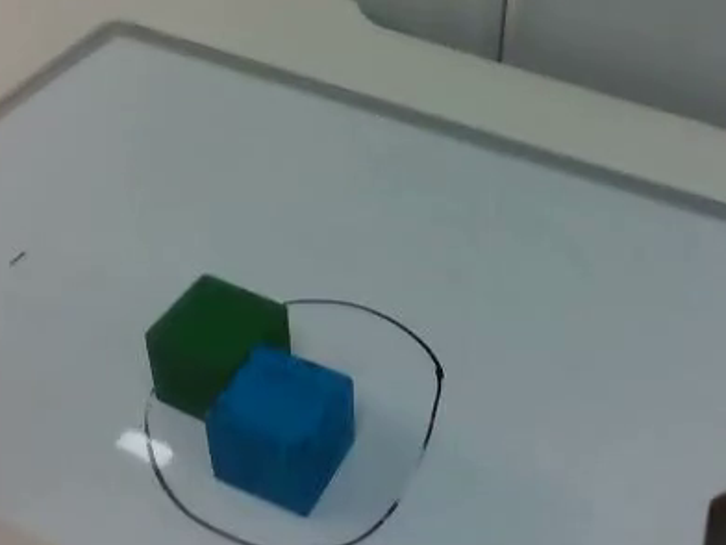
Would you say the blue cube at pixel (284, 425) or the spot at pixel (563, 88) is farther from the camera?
The spot at pixel (563, 88)

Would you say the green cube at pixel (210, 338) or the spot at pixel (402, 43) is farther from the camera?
The spot at pixel (402, 43)

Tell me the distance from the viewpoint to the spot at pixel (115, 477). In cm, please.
53.5 cm

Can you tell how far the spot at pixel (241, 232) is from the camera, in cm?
66.0 cm

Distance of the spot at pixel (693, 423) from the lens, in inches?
21.8 in

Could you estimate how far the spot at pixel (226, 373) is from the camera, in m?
0.516 m

